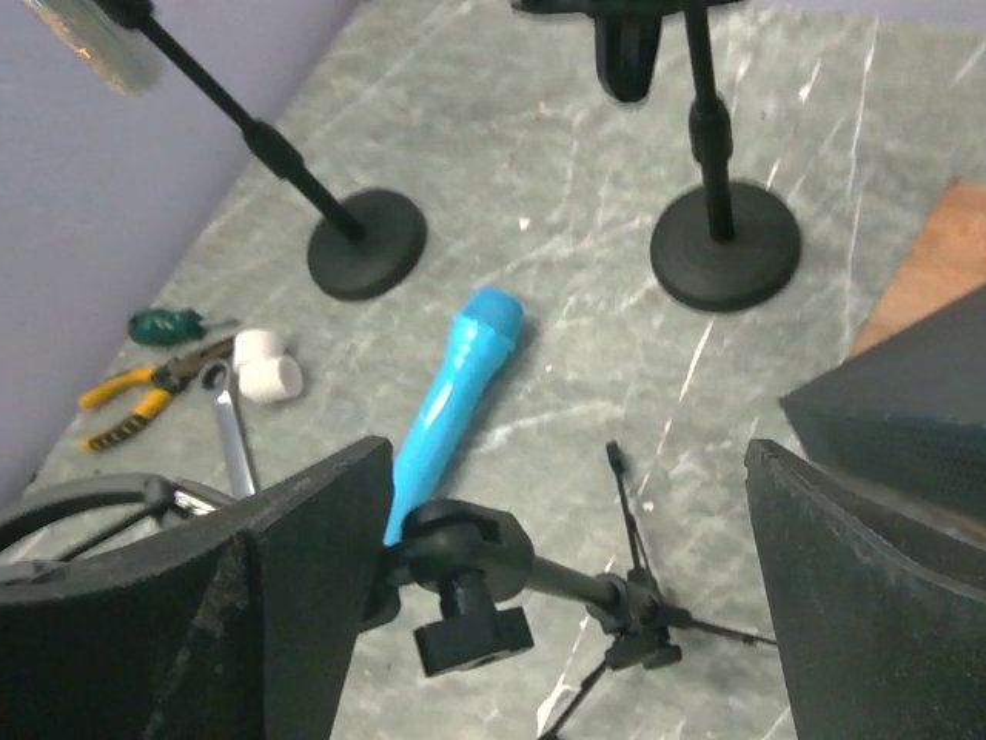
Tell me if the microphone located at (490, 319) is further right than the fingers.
no
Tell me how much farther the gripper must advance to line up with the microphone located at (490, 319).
~25.1 centimeters
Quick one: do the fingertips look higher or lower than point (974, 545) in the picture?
higher
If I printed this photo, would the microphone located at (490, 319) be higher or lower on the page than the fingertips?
higher
